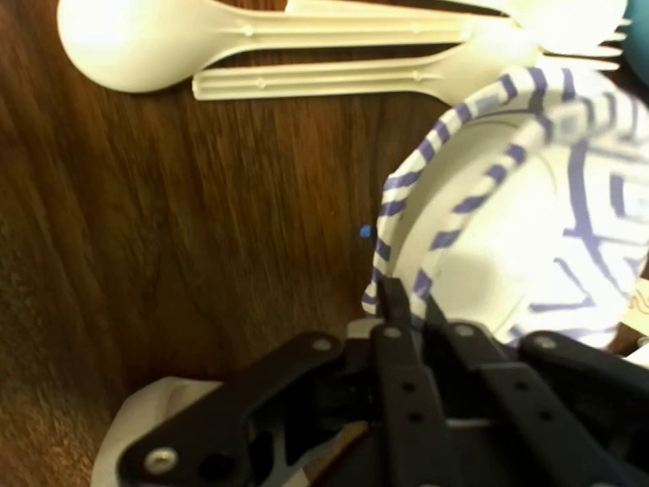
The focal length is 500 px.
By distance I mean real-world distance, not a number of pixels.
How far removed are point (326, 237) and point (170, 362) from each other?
0.086 m

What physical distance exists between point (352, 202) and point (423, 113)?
4.9cm

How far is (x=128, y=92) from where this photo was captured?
0.545 feet

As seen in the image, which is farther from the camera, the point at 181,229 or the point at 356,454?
the point at 181,229

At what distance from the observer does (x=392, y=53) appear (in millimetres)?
196

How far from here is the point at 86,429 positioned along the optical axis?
0.206m

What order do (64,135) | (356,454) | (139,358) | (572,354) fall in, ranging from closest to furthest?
(356,454) → (572,354) → (64,135) → (139,358)

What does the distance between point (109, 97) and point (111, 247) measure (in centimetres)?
5.4

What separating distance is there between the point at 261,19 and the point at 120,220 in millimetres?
87

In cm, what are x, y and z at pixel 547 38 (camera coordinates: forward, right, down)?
(21.3, 9.5, -8.7)

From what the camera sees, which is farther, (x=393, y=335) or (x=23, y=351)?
(x=23, y=351)

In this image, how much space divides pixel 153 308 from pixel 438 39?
0.154 m

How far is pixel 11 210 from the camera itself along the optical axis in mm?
165

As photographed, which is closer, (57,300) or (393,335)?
(393,335)

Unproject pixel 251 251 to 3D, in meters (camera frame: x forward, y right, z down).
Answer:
(0.206, -0.031, 0.003)

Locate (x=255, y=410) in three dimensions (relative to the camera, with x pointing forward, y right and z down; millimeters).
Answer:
(95, -13, 32)

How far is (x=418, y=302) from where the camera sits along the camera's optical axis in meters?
0.146

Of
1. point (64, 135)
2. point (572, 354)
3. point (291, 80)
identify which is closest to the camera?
point (572, 354)

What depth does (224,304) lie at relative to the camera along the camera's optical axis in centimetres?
21.0

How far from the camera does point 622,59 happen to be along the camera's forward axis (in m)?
0.246

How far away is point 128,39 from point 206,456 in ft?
0.420

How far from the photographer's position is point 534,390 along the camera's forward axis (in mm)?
97

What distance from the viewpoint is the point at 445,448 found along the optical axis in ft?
0.255
